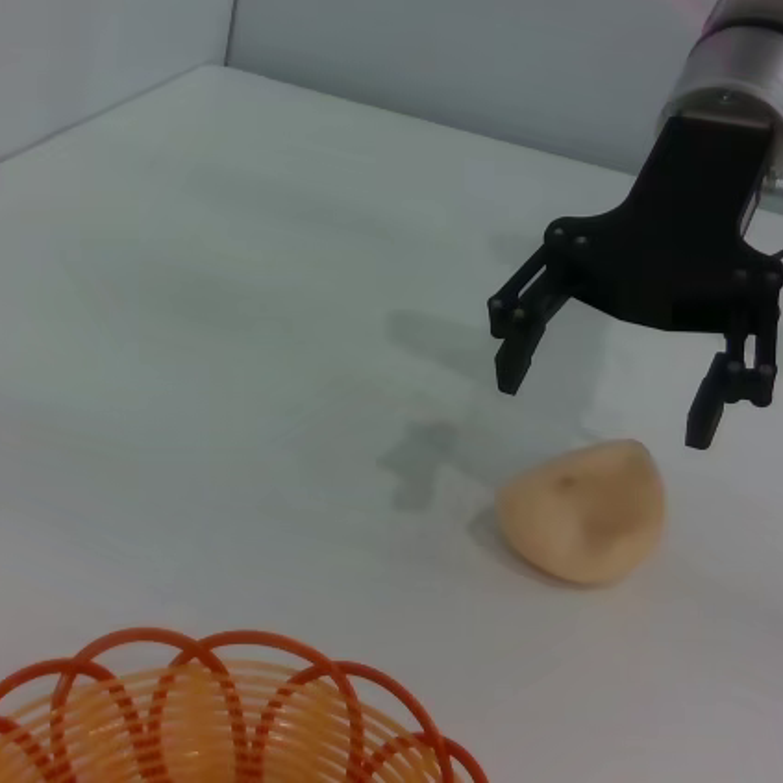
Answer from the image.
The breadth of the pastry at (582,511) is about 6.2 cm.
